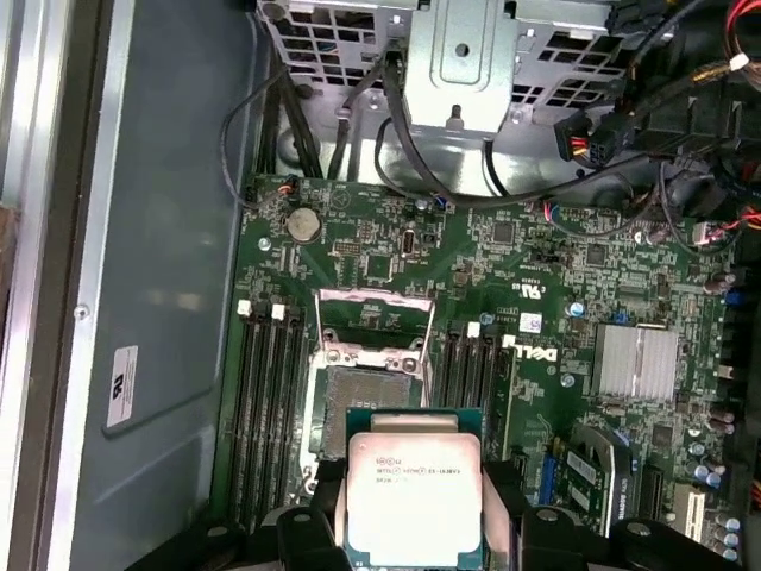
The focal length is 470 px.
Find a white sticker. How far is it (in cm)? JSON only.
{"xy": [123, 386], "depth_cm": 18.5}
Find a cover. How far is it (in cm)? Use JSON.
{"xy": [371, 294], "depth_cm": 23.5}
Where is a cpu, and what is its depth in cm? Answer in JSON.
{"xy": [413, 493], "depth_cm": 14.5}
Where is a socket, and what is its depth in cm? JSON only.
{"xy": [357, 387], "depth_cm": 28.7}
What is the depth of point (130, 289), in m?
0.182
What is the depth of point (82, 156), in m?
0.146
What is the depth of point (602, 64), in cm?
24.2
